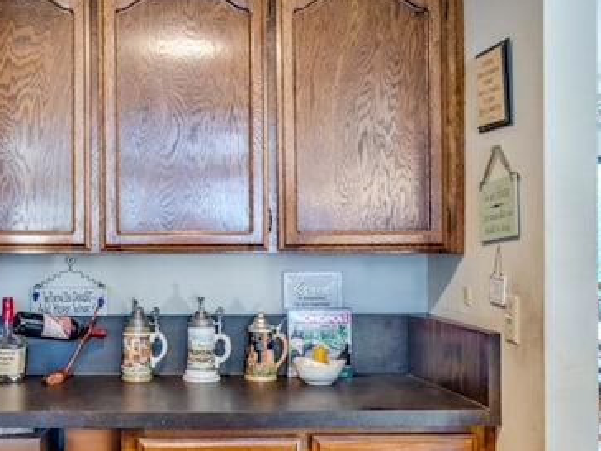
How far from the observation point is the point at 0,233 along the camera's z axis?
2.01m

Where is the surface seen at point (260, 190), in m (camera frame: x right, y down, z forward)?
(-0.13, -0.11, 2.11)

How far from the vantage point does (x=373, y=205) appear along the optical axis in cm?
215

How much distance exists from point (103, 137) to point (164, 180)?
0.23 m

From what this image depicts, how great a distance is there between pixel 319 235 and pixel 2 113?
3.41ft

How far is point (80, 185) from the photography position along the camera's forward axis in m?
2.04

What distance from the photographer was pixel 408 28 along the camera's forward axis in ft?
7.11

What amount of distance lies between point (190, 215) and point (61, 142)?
1.48ft

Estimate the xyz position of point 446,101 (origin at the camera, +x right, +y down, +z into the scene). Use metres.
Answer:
(0.44, -0.38, 2.17)

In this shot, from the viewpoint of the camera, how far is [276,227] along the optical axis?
212cm

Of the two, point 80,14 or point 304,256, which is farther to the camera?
point 304,256

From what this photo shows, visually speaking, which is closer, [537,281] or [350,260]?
[537,281]

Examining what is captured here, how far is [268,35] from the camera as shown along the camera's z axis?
83.1 inches

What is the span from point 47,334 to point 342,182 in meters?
1.08

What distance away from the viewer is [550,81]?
1745mm

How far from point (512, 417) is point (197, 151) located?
1.16 meters

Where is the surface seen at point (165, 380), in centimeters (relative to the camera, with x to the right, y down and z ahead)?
(-44, 51, 222)

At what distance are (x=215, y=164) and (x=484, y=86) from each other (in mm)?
809

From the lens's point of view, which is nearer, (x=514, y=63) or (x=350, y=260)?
(x=514, y=63)

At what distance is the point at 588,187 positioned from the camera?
1746mm

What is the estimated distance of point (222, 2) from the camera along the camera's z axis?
211cm
